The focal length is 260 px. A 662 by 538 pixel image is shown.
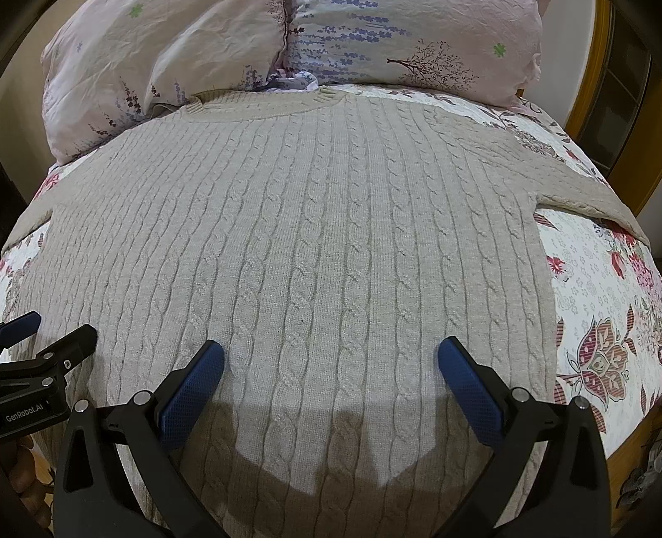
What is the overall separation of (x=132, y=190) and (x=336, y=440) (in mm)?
248

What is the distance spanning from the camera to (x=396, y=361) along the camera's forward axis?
0.105 meters

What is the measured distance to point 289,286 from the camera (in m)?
0.124

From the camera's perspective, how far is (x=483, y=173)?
0.544 ft

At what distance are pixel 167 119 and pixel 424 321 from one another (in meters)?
0.383

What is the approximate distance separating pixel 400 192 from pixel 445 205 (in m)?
0.030

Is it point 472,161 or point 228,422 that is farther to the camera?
point 472,161

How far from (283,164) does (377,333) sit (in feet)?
0.446

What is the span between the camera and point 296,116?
22.6 cm

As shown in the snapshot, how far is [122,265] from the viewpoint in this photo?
0.431ft

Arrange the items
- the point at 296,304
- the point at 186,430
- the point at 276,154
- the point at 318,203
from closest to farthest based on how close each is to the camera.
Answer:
the point at 186,430, the point at 296,304, the point at 318,203, the point at 276,154

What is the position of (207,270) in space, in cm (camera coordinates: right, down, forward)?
(-6.7, 0.1, 12.9)

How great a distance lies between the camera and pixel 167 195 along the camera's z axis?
0.167m

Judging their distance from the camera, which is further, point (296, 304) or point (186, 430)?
point (296, 304)

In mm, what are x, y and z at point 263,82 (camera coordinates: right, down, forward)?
(-92, -253, 273)

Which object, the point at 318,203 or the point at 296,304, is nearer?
the point at 296,304

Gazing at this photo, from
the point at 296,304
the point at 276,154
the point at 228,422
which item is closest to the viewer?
the point at 228,422

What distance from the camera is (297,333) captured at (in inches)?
4.42

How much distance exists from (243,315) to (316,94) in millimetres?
277

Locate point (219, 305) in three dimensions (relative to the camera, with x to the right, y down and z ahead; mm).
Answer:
(-56, 18, 120)

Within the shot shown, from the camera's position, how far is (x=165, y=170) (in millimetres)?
187

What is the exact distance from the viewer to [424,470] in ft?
0.257

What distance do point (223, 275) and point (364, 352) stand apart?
8.1cm
